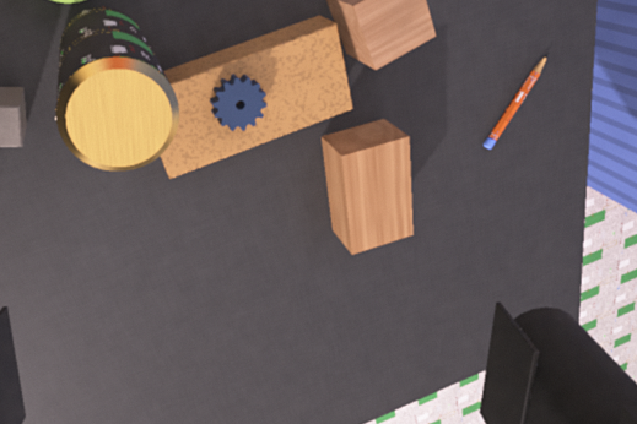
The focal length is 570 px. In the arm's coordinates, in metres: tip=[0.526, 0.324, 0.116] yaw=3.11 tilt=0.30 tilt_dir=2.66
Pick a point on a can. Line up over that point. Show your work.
Can: at (113, 92)
Spot straight below the gripper: (145, 88)
Error right in the image ≈ -0.014 m
Error up in the image ≈ -0.001 m
Image right, in the arm's axes = (cos(yaw), sin(yaw)) = (cos(3.11), sin(3.11)) = (-1.000, 0.032)
Image up, in the arm's axes = (-sin(yaw), cos(yaw)) = (-0.032, -1.000)
Move = error right × image right + error up × image up = -0.014 × (-1.000, 0.032) + (-0.001) × (-0.032, -1.000) = (0.014, 0.001) m
Goal = tip + move = (0.526, 0.324) + (0.014, 0.001) = (0.540, 0.325) m
Distance to move = √(0.014² + 0.001²) = 0.014 m
Lined up to begin with (within 0.02 m)? 0.014 < 0.02, so yes
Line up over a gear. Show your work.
Gear: at (232, 96)
Spot straight below the gripper: (145, 88)
Error right in the image ≈ 0.061 m
Error up in the image ≈ -0.039 m
Image right, in the arm's axes = (cos(yaw), sin(yaw)) = (cos(3.11), sin(3.11)) = (-1.000, 0.032)
Image up, in the arm's axes = (-sin(yaw), cos(yaw)) = (-0.032, -1.000)
Move = error right × image right + error up × image up = 0.061 × (-1.000, 0.032) + (-0.039) × (-0.032, -1.000) = (-0.060, 0.041) m
Goal = tip + move = (0.526, 0.324) + (-0.060, 0.041) = (0.466, 0.365) m
Distance to move = √((-0.060)² + 0.041²) = 0.073 m
Lined up to begin with (within 0.02 m)? 0.073 ≥ 0.02, so no
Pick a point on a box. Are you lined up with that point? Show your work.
Box: at (286, 80)
Spot straight below the gripper: (145, 88)
Error right in the image ≈ 0.100 m
Error up in the image ≈ -0.036 m
Image right, in the arm's axes = (cos(yaw), sin(yaw)) = (cos(3.11), sin(3.11)) = (-1.000, 0.032)
Image up, in the arm's axes = (-sin(yaw), cos(yaw)) = (-0.032, -1.000)
Move = error right × image right + error up × image up = 0.100 × (-1.000, 0.032) + (-0.036) × (-0.032, -1.000) = (-0.099, 0.039) m
Goal = tip + move = (0.526, 0.324) + (-0.099, 0.039) = (0.427, 0.363) m
Distance to move = √((-0.099)² + 0.039²) = 0.106 m
Lined up (within 0.02 m)? 0.106 ≥ 0.02, so no
